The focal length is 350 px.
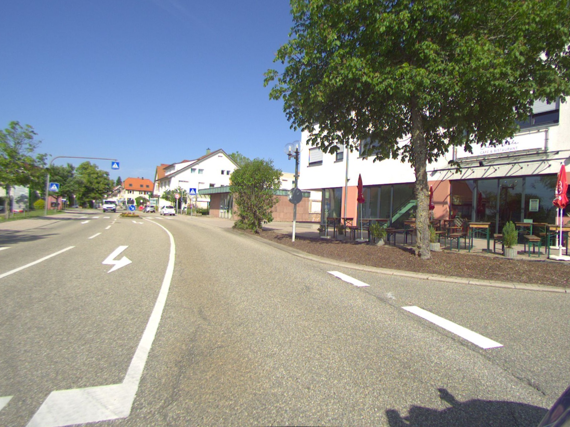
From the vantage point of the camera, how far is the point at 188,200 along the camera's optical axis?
68.2m

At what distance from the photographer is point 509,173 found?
13161 millimetres

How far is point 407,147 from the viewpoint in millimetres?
10779

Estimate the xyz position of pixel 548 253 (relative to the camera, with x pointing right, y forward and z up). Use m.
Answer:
(6.60, 8.64, -0.96)

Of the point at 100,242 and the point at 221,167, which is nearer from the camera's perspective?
the point at 100,242

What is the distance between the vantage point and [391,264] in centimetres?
851

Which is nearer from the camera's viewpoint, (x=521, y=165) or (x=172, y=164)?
(x=521, y=165)

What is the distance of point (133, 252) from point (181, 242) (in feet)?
9.44

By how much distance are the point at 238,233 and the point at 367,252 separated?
31.6ft

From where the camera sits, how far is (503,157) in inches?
527

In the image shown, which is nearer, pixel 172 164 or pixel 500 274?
pixel 500 274

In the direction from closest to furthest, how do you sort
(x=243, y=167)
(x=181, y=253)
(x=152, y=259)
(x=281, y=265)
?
(x=281, y=265), (x=152, y=259), (x=181, y=253), (x=243, y=167)

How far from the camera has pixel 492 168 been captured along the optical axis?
13.8m

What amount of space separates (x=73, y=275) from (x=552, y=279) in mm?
9334

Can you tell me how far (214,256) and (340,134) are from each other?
519 centimetres

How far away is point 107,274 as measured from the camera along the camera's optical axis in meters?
7.17

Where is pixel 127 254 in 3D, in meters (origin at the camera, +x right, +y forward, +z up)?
(-4.35, 9.97, -1.09)

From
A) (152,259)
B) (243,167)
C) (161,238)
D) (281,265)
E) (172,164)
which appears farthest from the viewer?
(172,164)

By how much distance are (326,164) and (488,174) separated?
11363 mm

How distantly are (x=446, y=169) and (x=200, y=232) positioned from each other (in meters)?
12.2

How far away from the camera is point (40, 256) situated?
9.39 m

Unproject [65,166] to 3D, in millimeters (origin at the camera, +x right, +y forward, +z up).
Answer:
(-28588, 47265, 5894)

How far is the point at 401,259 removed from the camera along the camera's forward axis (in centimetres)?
867
